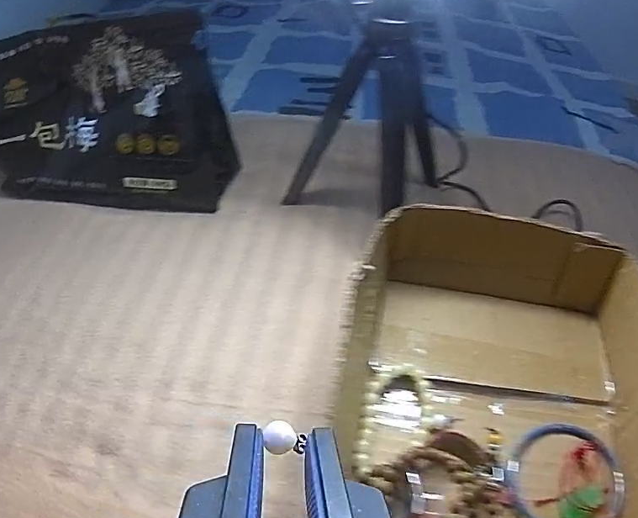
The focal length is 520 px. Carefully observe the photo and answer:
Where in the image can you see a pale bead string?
(369,406)

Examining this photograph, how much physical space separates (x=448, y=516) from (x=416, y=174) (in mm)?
321

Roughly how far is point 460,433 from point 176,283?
21.8 cm

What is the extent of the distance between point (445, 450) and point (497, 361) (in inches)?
3.14

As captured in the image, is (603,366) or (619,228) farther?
(619,228)

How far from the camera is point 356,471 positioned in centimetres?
24.7

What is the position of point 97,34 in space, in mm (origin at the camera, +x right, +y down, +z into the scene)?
(-166, -177, 346)

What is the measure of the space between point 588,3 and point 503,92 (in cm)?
109.0

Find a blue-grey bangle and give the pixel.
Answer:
(569, 482)

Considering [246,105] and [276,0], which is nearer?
[246,105]

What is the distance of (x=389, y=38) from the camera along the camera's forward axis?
30.3 cm

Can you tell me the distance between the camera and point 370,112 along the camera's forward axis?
57.0cm

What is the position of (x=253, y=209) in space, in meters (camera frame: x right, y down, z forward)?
(-0.053, -0.040, 0.420)

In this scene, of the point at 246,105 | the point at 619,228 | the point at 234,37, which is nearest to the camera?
the point at 619,228

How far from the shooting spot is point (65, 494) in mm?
238

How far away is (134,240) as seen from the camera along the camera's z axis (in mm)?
393

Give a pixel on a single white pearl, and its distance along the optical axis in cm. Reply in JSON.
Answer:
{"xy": [279, 437], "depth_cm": 11.7}

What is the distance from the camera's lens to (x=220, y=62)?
68.2 centimetres

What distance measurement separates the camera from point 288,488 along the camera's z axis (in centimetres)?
25.0

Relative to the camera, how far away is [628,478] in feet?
0.763
